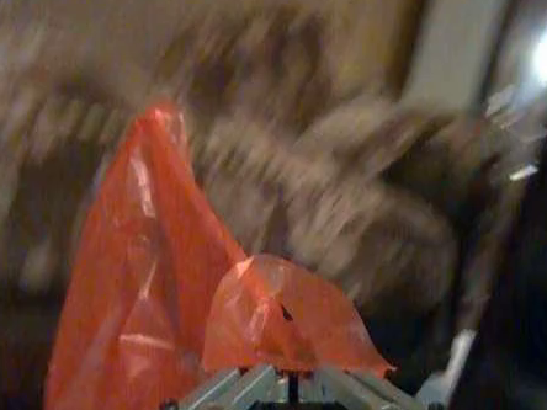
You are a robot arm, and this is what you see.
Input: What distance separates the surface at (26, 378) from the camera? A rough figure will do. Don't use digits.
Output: Twenty-three inches
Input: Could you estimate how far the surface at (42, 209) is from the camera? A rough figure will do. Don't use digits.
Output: Eighteen inches
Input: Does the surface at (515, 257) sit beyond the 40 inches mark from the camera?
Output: No
